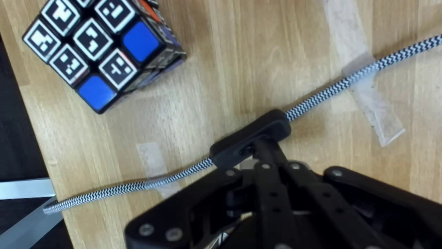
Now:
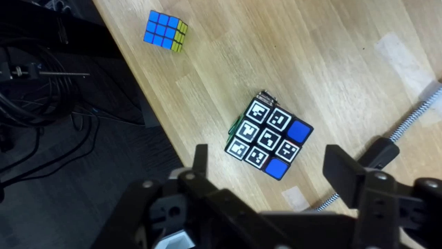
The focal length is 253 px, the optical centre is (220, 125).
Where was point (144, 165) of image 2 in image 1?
hidden
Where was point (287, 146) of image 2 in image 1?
[119, 61]
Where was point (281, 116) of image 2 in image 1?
[120, 6]
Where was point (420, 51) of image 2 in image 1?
[367, 3]
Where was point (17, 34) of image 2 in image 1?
out of view
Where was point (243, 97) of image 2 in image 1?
out of view
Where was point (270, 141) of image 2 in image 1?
[94, 43]
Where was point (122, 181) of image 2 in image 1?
hidden
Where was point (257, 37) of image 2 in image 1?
out of view
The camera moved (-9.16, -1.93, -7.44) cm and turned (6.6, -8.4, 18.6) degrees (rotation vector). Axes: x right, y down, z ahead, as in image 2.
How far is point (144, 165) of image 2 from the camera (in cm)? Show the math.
Same point in image 1: hidden, so can't triangulate
Depth by eye ~ 109.7 cm
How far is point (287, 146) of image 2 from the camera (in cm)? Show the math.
Same point in image 1: (119, 61)
Lens distortion: small
Without the rotation = (119, 61) rotated by (-6.6, 8.4, -18.6) degrees = (151, 120)
Parallax in x = 151 - 287 = -136 px
Pixels from centre = 151 - 220 = -69 px
Depth = (focal length * move right - pixels from centre * move ahead) / parallax = (253 * (-9.16) - (-69) * (-7.44)) / (-136) = (-2317.48 - 513.36) / (-136) = -2830.84 / (-136) = 20.8 cm
